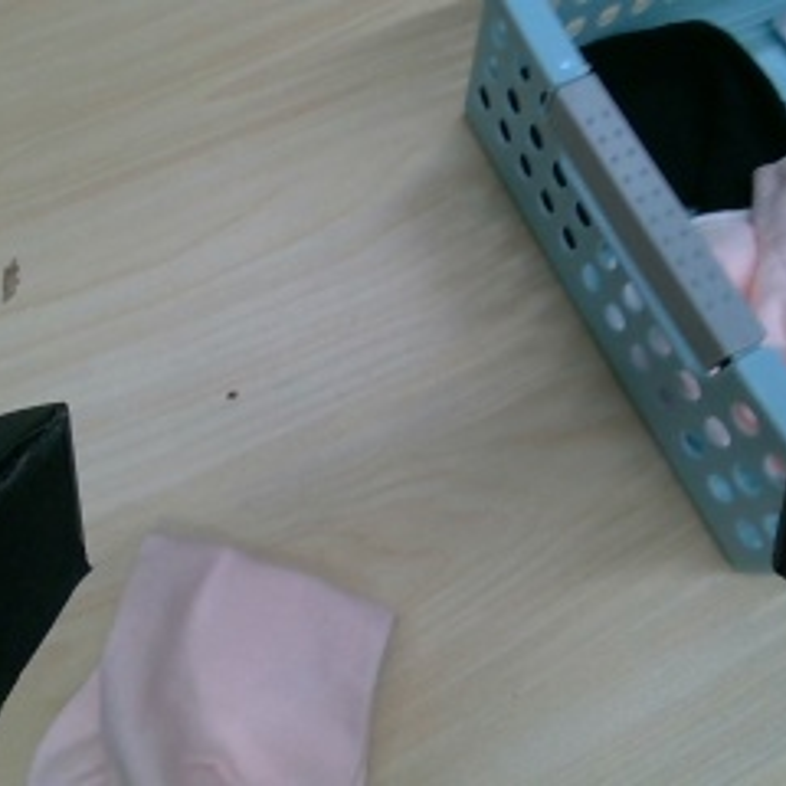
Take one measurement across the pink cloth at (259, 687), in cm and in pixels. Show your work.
Actual span: about 8.2 cm
Opposite edges: (104, 661), (371, 707)
Apparent span = sqrt((371 - 104)^2 + (707 - 661)^2) = 271 px
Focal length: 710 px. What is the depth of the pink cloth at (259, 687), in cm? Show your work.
Distance = focal length * actual span / apparent span = 710 * 8.2 / 271 = 21.5 cm
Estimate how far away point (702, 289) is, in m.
0.160
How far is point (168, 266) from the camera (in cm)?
25.0
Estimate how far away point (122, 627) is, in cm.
21.6
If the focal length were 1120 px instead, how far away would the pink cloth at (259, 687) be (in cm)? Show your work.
Distance = focal length * actual span / apparent span = 1120 * 8.2 / 271 = 33.9 cm
